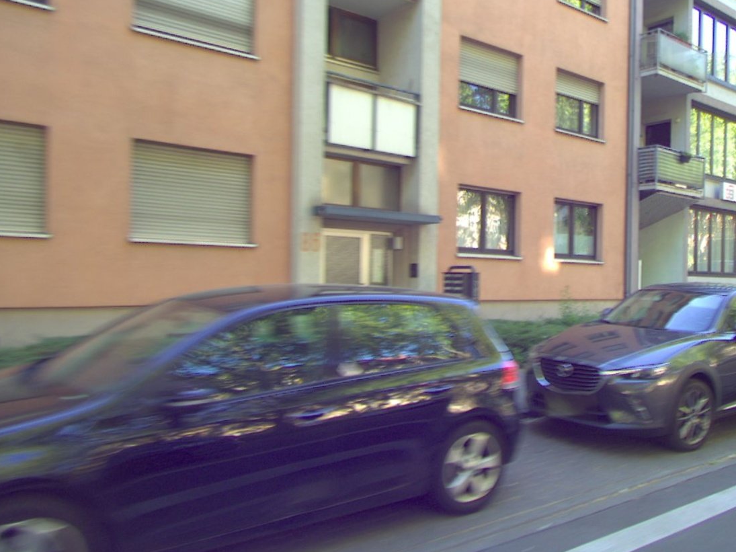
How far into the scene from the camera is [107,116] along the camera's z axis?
973 centimetres

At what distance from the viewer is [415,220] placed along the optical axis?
1246 cm

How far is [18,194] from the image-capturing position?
9348 mm

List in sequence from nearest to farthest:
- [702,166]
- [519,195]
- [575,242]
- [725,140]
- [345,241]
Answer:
[345,241]
[519,195]
[575,242]
[702,166]
[725,140]

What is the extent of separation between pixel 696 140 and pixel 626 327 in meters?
14.6

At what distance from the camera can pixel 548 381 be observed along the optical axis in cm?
640

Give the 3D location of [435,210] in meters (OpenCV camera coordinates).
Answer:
(1.28, -1.17, 12.48)

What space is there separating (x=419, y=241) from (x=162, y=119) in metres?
4.78

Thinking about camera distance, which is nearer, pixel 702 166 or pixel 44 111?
pixel 44 111

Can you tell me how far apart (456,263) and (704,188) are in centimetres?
1064

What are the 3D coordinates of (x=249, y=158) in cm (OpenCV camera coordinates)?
(-184, -180, 1100)

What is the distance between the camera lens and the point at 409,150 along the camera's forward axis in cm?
1222

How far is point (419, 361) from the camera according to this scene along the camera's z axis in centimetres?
420

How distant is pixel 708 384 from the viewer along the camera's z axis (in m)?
5.91

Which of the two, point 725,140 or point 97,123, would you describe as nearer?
point 97,123

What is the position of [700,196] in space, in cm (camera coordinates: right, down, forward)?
(934, -215, 1774)

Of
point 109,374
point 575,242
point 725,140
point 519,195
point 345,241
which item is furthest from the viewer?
point 725,140

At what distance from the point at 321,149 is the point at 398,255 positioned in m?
2.34

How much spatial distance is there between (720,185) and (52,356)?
63.6ft

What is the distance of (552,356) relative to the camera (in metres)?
6.36

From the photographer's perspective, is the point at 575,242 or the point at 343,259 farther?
the point at 575,242

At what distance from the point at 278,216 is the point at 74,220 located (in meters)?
2.92

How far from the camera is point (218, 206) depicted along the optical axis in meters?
10.7
